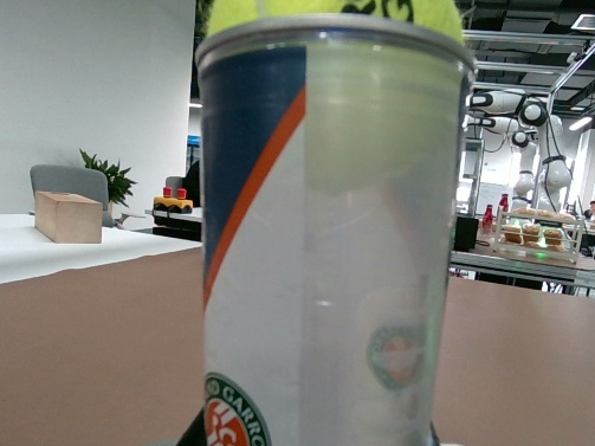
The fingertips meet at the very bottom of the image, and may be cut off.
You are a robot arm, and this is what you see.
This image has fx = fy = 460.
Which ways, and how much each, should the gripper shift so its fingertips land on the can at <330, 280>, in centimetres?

The displacement from the fingertips to the can at <330, 280> in the end-effector frame is 0.7 cm to the right, 6.4 cm up and 6.2 cm back.

